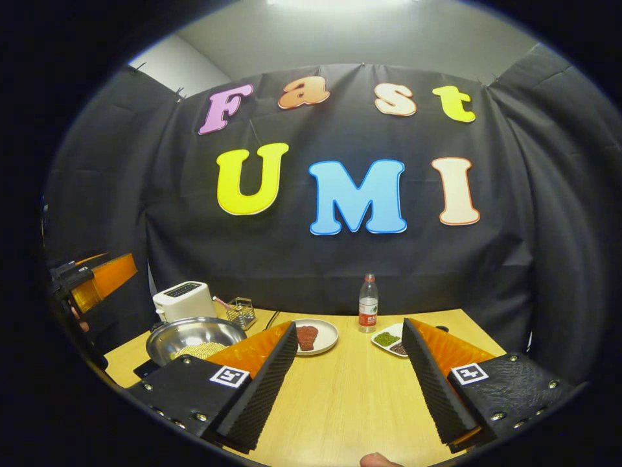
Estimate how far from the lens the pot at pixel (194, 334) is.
47.0 centimetres.

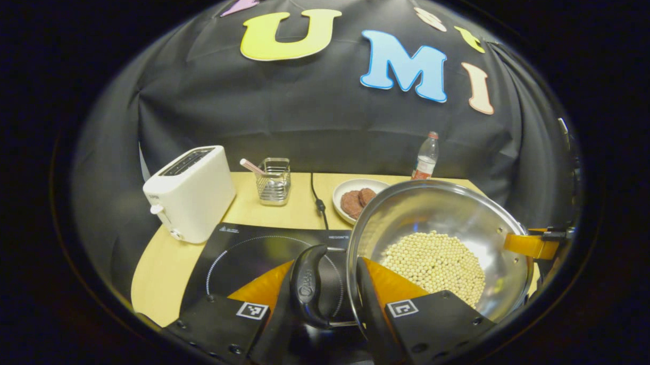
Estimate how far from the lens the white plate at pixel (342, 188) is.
50.1 centimetres.

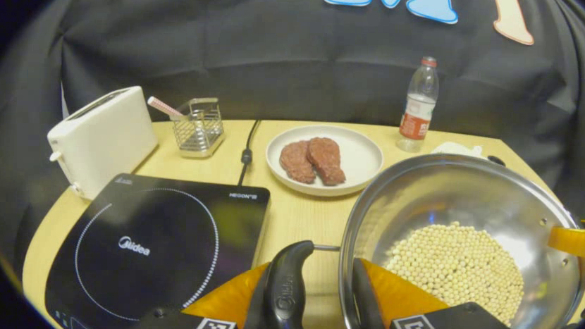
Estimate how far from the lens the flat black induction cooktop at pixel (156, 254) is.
18.9 centimetres.

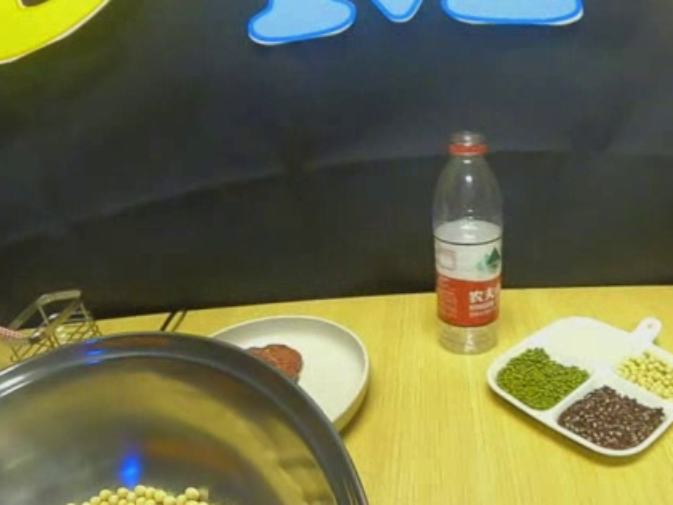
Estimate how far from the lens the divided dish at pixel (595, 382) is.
37.0 centimetres.

